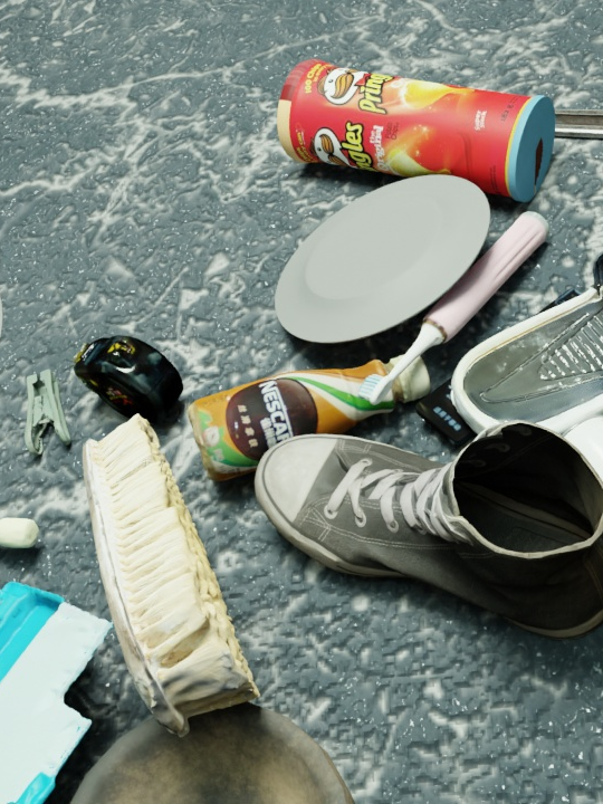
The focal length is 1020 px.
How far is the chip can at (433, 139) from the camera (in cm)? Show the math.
Edges: (278, 108), (552, 151)
Physical span across the view ≈ 22.8 cm
Span in the image = √((552 - 278)² + (151 - 108)²) = 277 px
Distance = focal length · physical span / span in the image = 1020 · 22.8 / 277 = 84.0 cm
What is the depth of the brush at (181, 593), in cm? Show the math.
Edges: (108, 433), (212, 712)
Physical span across the view ≈ 17.9 cm
Span in the image = √((212 - 108)² + (712 - 433)²) = 298 px
Distance = focal length · physical span / span in the image = 1020 · 17.9 / 298 = 61.3 cm
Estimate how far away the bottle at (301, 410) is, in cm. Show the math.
Edges: (196, 443), (426, 366)
Physical span across the view ≈ 16.9 cm
Span in the image = √((426 - 196)² + (443 - 366)²) = 243 px
Distance = focal length · physical span / span in the image = 1020 · 16.9 / 243 = 70.9 cm
